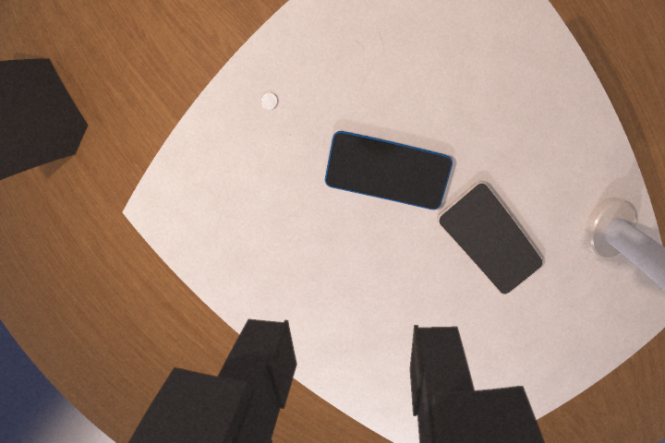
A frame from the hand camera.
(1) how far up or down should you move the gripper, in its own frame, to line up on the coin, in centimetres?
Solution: Jog 8.0 centimetres up.
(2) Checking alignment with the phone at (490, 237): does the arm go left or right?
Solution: Easy: right.
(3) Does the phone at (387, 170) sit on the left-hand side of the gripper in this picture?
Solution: no
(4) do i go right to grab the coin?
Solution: no
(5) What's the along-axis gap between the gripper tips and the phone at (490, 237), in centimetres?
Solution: 28.1 centimetres.
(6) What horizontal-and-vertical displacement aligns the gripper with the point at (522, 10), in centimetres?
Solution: Move 17.4 centimetres right and 19.8 centimetres up.
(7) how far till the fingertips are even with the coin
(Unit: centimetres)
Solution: Close to 29.1 centimetres.
